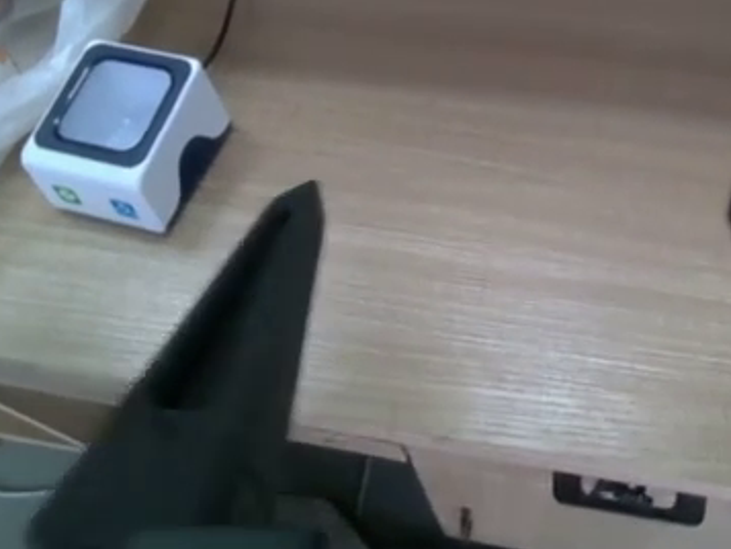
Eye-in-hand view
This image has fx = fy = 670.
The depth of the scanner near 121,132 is 18.2in.
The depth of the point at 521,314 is 16.4in.
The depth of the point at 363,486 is 40.7in.
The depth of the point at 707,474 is 14.1in.
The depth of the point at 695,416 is 14.6in.
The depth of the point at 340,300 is 17.2in.
